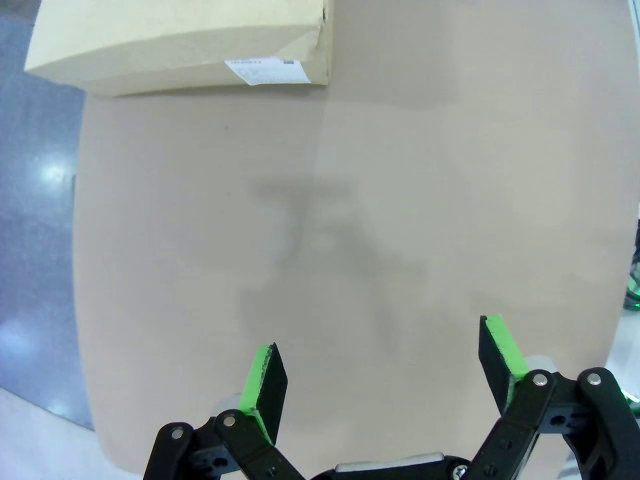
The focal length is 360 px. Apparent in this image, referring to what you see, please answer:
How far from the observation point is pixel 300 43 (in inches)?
7.25

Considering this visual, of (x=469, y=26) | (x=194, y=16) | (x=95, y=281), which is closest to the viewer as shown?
(x=194, y=16)

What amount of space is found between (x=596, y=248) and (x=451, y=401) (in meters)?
0.220

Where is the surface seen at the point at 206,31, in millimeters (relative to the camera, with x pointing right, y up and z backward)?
(-63, 118, -168)

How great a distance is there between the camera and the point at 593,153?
28.8 centimetres

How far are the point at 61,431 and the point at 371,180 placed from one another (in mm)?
2102

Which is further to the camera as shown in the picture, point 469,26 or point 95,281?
point 95,281

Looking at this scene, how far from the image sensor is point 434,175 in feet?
0.976

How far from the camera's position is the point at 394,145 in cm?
29.5

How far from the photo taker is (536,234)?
0.302m

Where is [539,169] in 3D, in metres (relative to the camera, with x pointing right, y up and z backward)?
(0.204, 0.072, -0.293)

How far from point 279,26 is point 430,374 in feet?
1.026

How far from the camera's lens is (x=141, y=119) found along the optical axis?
29.6cm

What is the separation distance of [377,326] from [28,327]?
6.050 ft

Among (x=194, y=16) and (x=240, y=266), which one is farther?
(x=240, y=266)

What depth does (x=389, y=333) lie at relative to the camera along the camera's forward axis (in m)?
0.318

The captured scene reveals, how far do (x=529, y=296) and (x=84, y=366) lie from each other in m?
0.478

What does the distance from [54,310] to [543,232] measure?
177.3 centimetres

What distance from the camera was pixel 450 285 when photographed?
0.311 m

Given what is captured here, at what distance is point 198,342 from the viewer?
1.063ft

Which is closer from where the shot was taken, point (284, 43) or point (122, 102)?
point (284, 43)

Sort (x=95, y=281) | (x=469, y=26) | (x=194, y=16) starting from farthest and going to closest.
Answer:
1. (x=95, y=281)
2. (x=469, y=26)
3. (x=194, y=16)

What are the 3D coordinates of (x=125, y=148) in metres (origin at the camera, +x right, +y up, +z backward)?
(-0.185, 0.092, -0.300)
